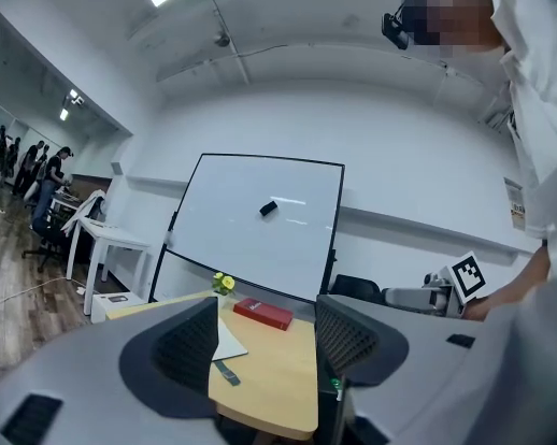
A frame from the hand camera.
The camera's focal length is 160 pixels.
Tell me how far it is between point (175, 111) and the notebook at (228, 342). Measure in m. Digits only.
3.10

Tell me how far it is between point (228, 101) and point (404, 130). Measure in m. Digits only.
2.08

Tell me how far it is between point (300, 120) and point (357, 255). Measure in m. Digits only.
1.33

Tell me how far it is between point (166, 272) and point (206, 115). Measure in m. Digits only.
1.97

